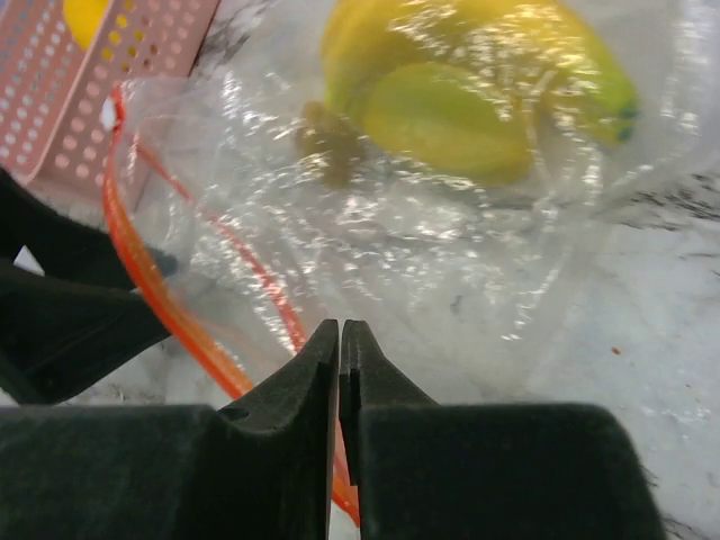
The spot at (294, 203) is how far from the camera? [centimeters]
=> 29.5 cm
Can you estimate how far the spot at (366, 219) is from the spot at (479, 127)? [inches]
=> 3.5 in
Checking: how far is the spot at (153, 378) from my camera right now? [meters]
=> 0.317 m
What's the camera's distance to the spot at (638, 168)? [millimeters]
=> 208 mm
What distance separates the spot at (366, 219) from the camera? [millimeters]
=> 271 mm
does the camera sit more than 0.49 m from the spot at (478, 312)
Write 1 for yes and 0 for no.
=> 0
